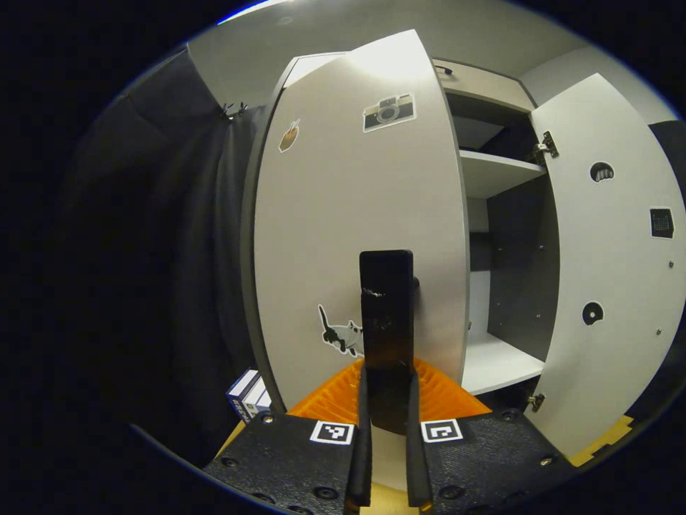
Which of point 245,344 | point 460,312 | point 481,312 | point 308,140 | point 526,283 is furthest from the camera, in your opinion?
point 245,344

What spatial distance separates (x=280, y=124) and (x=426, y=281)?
18.2 cm

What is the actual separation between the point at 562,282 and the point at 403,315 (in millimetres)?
178

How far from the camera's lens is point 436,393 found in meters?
0.086

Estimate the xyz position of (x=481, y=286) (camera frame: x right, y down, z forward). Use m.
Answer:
(0.207, 0.050, 0.296)

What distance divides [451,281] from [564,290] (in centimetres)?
14.3

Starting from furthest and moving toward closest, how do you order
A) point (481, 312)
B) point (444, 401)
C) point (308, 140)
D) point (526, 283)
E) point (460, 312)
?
point (481, 312)
point (526, 283)
point (308, 140)
point (460, 312)
point (444, 401)

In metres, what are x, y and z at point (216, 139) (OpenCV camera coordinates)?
(-0.290, -0.284, 0.380)

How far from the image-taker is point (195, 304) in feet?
1.145

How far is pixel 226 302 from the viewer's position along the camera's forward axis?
1.320ft

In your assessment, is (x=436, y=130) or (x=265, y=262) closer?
(x=436, y=130)

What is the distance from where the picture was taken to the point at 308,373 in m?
0.146

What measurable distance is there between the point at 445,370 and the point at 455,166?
144mm

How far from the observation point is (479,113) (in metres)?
0.174

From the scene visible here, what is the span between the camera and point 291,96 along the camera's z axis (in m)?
0.156

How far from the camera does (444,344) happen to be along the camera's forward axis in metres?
0.118

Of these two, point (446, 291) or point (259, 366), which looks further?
point (259, 366)

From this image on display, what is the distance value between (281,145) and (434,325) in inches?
7.16

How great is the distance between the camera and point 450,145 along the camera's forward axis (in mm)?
115

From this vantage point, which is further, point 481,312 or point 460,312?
point 481,312

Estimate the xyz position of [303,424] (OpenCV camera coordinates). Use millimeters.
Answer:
(-19, 71, 64)

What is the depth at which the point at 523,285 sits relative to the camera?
21.1 cm

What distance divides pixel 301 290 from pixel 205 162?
0.414m
